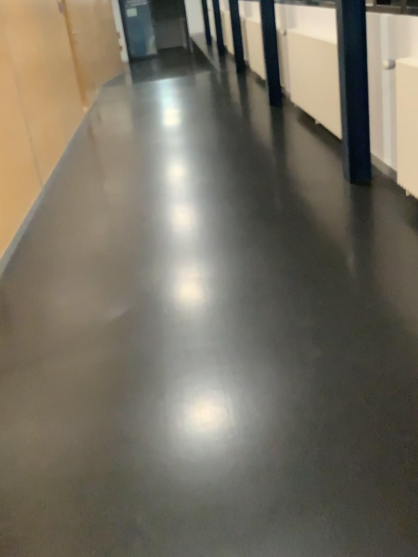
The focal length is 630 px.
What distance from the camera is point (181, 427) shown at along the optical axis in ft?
7.25

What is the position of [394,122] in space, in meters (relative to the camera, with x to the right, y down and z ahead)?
(1.02, -0.86, 3.46)

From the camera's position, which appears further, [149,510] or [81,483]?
[81,483]

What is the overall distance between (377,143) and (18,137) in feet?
8.35

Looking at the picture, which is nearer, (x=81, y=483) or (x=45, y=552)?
(x=45, y=552)

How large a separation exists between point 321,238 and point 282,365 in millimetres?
1260

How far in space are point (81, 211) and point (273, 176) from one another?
1.43 metres

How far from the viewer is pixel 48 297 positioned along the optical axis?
3311 millimetres

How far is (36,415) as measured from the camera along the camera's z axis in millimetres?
2372

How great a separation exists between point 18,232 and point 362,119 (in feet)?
7.94

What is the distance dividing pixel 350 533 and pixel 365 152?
3018 mm

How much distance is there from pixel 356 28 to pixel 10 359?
2.91m

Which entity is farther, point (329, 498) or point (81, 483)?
point (81, 483)

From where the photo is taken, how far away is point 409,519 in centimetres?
175

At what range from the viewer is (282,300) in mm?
2951

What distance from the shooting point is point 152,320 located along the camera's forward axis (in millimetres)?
2932

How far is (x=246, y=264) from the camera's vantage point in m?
3.36

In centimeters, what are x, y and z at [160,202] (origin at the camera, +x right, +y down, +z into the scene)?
(-34, -54, 445)

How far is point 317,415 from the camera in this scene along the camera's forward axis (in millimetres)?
2176

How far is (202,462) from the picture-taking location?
2.04m

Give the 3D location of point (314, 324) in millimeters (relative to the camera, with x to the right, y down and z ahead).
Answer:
(449, 191, 2720)
